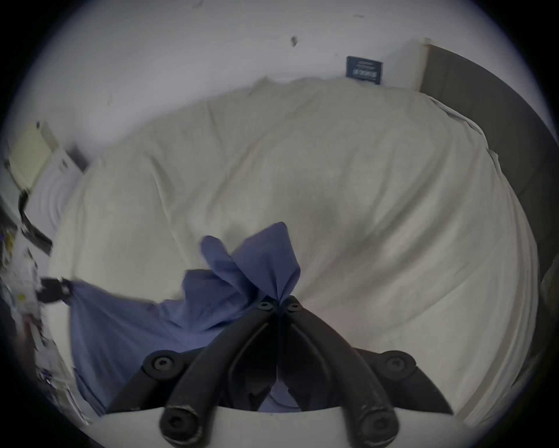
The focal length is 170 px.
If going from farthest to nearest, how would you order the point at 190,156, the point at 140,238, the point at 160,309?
the point at 190,156 > the point at 140,238 > the point at 160,309

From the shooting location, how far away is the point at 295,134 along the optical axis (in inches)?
9.78

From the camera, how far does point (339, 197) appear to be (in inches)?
6.77

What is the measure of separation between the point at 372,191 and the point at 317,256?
102mm

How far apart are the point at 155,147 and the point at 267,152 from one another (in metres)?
0.35

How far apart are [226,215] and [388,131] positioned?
31.4cm

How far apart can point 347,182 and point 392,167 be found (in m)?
0.08

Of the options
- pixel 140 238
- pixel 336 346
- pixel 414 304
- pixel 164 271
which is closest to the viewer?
pixel 336 346

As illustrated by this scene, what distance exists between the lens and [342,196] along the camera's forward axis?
0.563ft

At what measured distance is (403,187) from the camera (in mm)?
165

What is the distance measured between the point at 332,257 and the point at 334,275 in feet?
0.05

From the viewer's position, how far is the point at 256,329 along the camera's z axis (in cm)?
7.0

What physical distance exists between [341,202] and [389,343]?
0.15m

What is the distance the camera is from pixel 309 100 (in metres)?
0.33

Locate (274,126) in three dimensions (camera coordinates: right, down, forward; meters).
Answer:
(-0.009, -0.178, 0.270)

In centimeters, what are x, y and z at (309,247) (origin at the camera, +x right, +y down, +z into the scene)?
(2.8, 2.1, 15.0)

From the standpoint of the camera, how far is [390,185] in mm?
170

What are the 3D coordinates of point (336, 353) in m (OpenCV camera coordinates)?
(0.022, 0.050, 0.049)

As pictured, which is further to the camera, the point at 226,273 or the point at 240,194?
the point at 240,194

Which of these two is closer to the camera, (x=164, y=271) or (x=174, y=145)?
(x=164, y=271)

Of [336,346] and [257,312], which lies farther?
[257,312]

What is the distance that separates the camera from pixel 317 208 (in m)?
0.17

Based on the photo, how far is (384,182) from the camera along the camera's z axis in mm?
173
